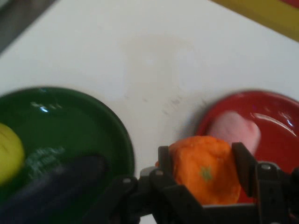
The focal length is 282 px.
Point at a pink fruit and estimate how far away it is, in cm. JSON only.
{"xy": [236, 130], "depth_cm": 36.1}
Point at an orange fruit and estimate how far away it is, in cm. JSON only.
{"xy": [205, 175], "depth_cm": 16.1}
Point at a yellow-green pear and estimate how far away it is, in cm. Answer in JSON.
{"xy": [8, 158], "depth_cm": 30.6}
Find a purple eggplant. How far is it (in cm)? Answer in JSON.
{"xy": [52, 186], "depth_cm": 30.2}
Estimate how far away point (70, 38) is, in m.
0.456
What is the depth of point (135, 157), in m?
0.389
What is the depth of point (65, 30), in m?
0.462
